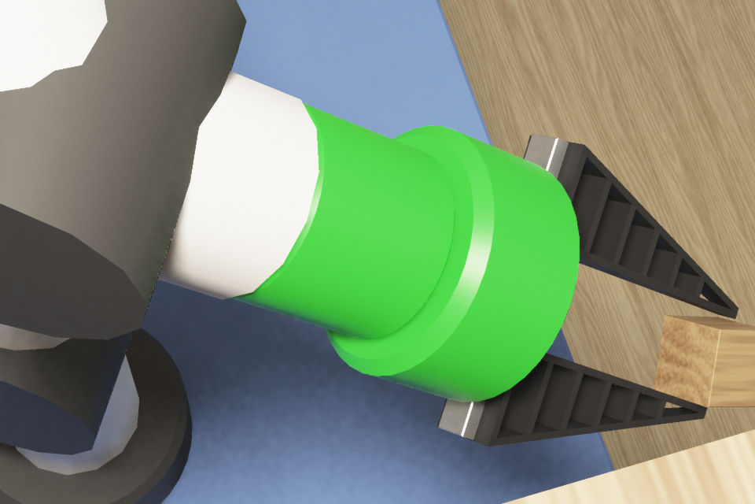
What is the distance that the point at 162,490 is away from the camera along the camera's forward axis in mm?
987

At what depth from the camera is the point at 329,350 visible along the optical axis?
40.88 inches

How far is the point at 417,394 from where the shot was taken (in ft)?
3.370

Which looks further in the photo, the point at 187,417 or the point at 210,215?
the point at 187,417

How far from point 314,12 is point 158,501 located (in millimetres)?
301

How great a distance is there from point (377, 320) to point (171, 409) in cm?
39.0

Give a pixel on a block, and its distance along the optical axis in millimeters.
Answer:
[707, 361], 720 millimeters

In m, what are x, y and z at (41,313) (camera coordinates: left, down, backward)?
(0.095, 0.017, -0.563)

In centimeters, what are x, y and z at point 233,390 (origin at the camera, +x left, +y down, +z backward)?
(7.4, 7.1, -102.9)

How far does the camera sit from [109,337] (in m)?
0.566

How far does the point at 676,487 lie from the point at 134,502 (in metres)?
0.603

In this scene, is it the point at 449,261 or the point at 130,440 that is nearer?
the point at 449,261

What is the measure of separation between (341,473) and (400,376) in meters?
0.386

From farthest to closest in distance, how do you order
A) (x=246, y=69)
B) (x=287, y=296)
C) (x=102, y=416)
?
(x=246, y=69)
(x=102, y=416)
(x=287, y=296)

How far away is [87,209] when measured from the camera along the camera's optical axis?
1.682 ft

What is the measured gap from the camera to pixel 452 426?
66.6cm

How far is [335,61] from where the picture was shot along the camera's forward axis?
1115 mm

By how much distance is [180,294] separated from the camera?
1.053 m
